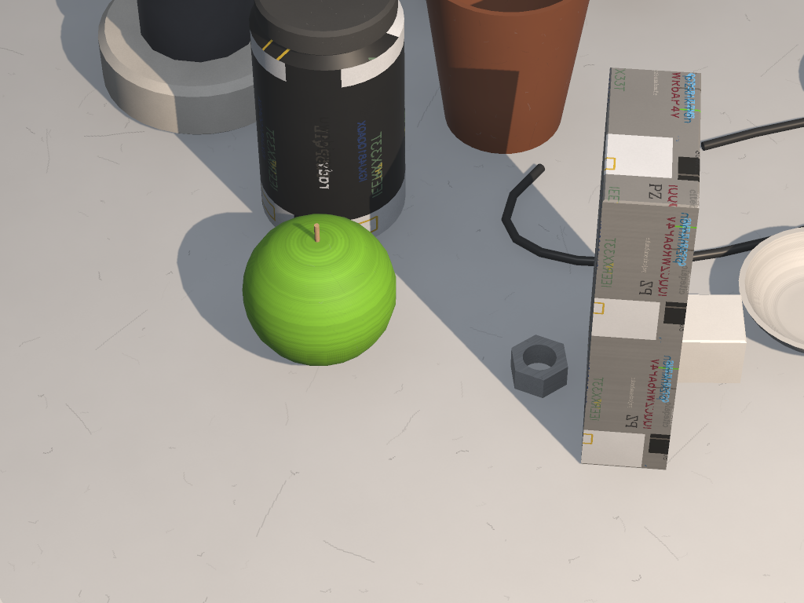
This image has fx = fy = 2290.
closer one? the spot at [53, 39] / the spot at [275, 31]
the spot at [275, 31]

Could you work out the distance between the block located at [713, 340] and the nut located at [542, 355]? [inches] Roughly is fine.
Straight line: 3 inches.

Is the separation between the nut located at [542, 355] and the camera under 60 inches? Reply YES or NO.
YES

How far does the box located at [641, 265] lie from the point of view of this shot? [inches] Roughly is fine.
The depth is 38 inches.

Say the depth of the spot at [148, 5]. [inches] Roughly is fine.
47 inches or so.

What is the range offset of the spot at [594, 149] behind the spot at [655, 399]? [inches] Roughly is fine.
7 inches more distance.

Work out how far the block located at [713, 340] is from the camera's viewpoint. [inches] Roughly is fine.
The block located at [713, 340] sits about 43 inches away.

